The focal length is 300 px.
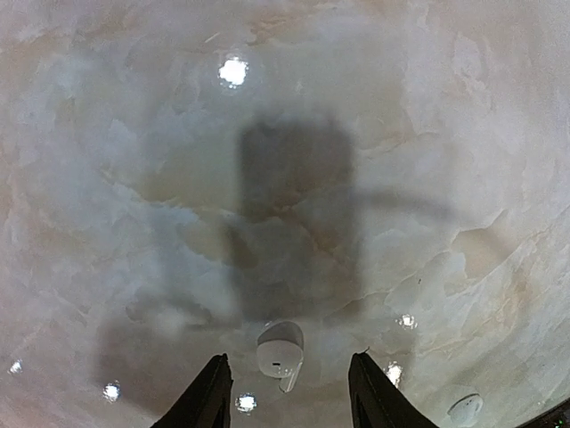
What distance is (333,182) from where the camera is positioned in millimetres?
98

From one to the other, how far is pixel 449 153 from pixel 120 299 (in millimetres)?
137

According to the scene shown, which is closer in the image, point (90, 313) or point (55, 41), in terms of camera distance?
point (55, 41)

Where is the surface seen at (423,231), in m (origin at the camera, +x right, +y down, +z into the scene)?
(0.051, 0.007, 0.106)

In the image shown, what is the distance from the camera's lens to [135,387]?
11.9cm

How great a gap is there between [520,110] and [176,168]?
13.6cm

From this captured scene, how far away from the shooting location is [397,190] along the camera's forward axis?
101 mm

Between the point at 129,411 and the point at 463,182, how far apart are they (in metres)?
0.194

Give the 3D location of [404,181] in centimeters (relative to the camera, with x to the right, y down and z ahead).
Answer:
(4.1, -1.1, 10.0)

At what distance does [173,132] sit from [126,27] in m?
0.041

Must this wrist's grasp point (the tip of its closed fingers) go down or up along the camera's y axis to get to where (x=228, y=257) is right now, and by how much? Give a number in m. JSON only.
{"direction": "up", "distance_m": 0.037}

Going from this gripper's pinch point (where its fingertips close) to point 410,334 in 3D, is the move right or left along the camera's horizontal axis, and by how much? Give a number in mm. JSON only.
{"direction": "right", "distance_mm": 54}

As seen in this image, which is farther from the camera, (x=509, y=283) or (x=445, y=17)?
(x=509, y=283)

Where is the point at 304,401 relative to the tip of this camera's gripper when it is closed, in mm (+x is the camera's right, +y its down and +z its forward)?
(7, 38, 34)

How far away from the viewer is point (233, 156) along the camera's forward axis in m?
0.093

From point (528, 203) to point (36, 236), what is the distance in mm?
213

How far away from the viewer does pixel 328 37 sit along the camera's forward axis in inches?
3.34

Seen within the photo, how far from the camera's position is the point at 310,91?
0.089 meters

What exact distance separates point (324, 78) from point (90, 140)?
0.081m

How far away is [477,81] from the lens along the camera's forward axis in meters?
0.091

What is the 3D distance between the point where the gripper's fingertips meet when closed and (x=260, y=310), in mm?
26

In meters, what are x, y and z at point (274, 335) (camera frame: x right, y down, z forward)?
(-0.005, 0.048, 0.113)

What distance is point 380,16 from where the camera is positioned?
3.28 inches

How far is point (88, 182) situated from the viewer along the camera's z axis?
9.1cm
